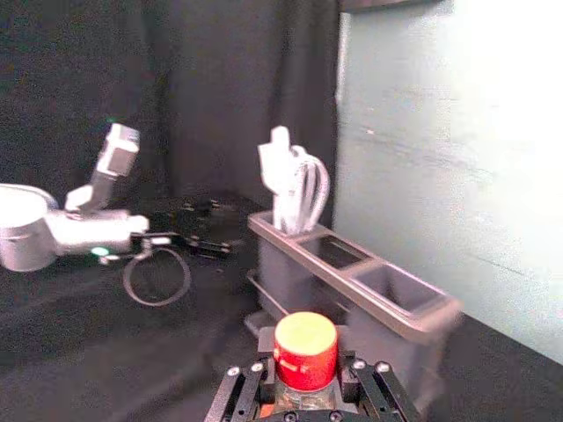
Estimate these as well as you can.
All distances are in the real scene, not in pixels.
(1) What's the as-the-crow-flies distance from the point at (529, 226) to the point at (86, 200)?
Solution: That's roughly 0.773 meters.
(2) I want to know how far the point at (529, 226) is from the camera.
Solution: Its depth is about 0.681 meters.
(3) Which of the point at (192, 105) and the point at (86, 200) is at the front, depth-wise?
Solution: The point at (86, 200) is closest.
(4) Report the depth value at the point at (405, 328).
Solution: 0.240 meters, roughly.
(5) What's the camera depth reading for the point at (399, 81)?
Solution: It's about 0.832 meters away.
